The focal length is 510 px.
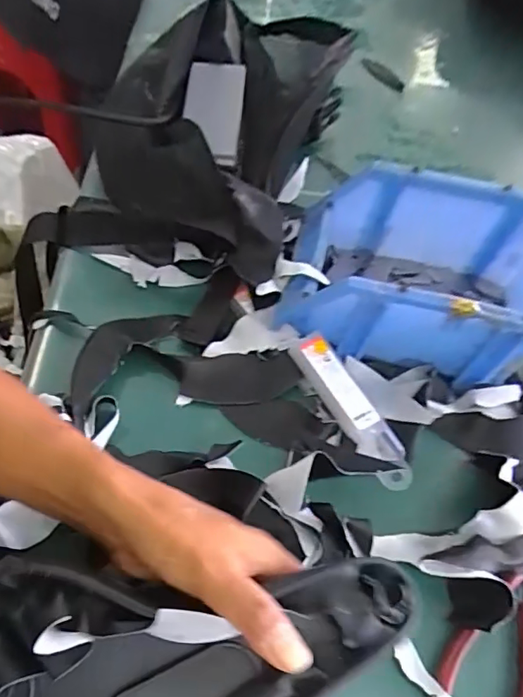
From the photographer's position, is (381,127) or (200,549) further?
(381,127)

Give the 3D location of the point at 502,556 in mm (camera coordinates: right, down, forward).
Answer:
(145, 131, 325)

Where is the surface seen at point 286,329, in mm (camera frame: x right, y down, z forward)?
(14, -7, 418)

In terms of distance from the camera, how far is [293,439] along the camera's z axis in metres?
0.377

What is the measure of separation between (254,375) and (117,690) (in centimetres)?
24.9

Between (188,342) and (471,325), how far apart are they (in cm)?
19.3

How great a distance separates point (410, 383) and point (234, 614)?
244 millimetres

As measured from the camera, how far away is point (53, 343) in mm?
414

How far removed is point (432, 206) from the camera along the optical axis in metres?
0.465

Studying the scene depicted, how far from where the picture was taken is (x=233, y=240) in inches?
17.11

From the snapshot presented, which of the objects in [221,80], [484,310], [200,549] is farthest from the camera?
[221,80]

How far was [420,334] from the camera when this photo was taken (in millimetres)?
400

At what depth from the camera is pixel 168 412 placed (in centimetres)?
38.1

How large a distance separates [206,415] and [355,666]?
21.0 cm

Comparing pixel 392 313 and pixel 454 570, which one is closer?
pixel 454 570

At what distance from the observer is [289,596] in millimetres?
228

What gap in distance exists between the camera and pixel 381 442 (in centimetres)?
37.9

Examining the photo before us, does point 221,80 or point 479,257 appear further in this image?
point 221,80

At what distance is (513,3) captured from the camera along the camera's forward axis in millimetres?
811

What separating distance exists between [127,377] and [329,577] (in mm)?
222

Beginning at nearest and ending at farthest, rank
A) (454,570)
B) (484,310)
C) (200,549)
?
1. (200,549)
2. (454,570)
3. (484,310)

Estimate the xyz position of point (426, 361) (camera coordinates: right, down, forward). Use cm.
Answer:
(11.6, 1.9, 42.6)

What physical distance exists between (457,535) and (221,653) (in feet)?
0.633
